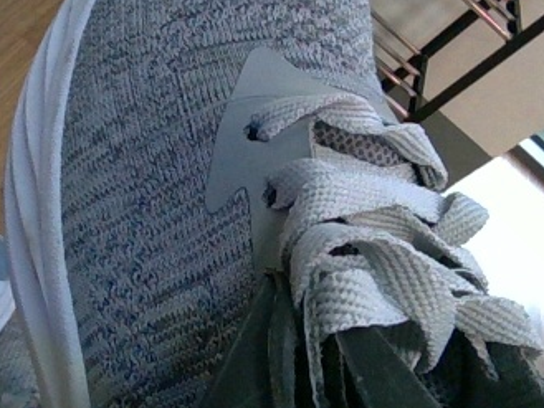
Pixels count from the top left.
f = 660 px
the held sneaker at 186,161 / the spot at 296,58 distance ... 36 mm.
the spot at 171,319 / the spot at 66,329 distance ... 18 mm.
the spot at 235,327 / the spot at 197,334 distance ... 6 mm.
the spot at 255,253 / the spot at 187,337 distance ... 17 mm.
